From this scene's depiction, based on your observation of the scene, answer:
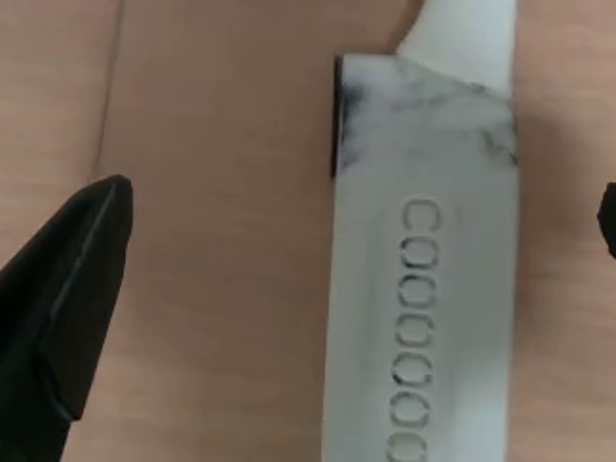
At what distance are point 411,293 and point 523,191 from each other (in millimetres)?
47

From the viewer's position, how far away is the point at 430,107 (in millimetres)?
161

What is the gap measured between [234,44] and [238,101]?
0.018m

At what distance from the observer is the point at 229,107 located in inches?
7.08

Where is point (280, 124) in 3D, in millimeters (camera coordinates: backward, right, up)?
(-179, -8, 31)

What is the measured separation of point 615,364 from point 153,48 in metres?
0.157

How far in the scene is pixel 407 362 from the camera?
153 mm

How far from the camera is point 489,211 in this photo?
0.157 metres

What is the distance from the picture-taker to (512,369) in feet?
0.540

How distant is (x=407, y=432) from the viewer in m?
0.150

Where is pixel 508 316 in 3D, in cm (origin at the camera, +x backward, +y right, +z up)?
(-15.5, 5.0, -2.1)

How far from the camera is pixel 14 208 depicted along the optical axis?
0.573ft

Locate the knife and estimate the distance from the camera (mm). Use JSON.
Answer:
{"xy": [434, 310], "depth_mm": 154}

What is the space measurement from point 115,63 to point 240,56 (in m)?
0.037

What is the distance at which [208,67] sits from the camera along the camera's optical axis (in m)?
0.182
